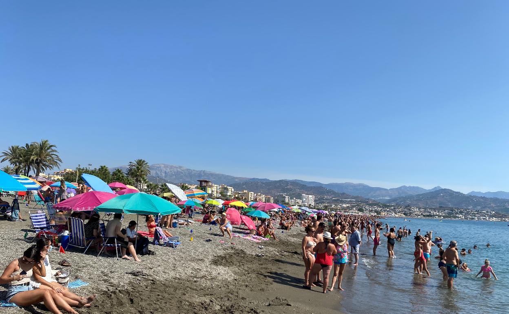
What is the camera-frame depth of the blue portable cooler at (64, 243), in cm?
798.0
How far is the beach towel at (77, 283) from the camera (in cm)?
555.1
